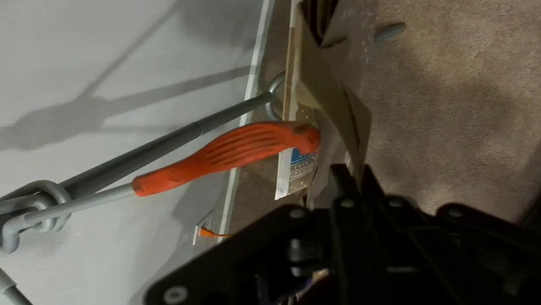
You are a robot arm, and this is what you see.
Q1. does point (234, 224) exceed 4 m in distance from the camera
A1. no

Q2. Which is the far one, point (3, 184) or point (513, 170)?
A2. point (513, 170)

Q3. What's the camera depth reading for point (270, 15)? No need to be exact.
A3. approx. 1.3 m

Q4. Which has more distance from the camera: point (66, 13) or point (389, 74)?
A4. point (389, 74)

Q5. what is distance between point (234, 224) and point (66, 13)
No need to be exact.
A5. approx. 1.2 m

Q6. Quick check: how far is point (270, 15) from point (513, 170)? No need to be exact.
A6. approx. 1.0 m

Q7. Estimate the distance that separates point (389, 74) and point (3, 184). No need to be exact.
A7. approx. 1.1 m

